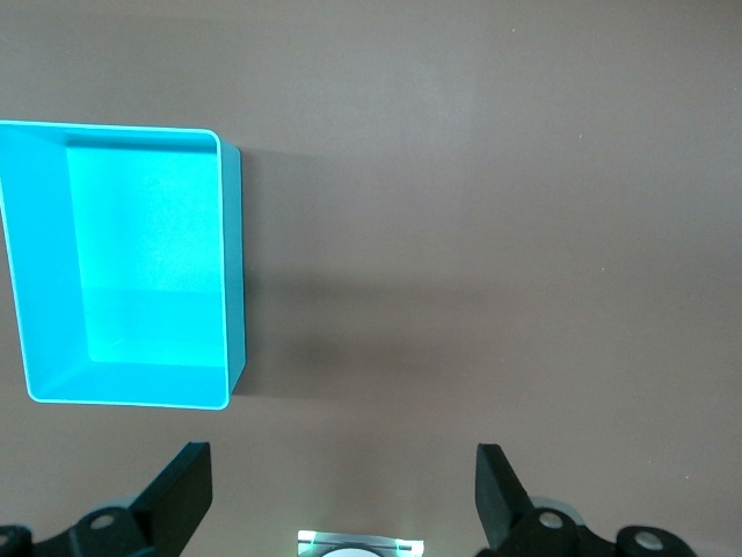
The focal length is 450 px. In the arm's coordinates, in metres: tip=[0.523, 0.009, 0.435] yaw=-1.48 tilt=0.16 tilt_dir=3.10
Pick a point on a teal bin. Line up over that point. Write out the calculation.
Teal bin: pixel (233, 267)
Going straight down, the gripper lands at: (373, 247)
Offset right in the picture ≈ -0.170 m
Offset up in the picture ≈ -0.012 m
Picture right, in the arm's axes = (cos(yaw), sin(yaw)) = (cos(-1.48), sin(-1.48)) = (0.091, -0.996)
Picture up, in the arm's axes = (-sin(yaw), cos(yaw)) = (0.996, 0.091)
Move = offset right · picture right + offset up · picture up = -0.170 · (0.091, -0.996) + (-0.012) · (0.996, 0.091) = (-0.027, 0.168) m
New position = tip + move = (0.523, 0.009) + (-0.027, 0.168) = (0.496, 0.177) m
Length of the move = √((-0.027)² + 0.168²) = 0.170 m
Already lined up (within 0.02 m)? 0.170 ≥ 0.02, so no
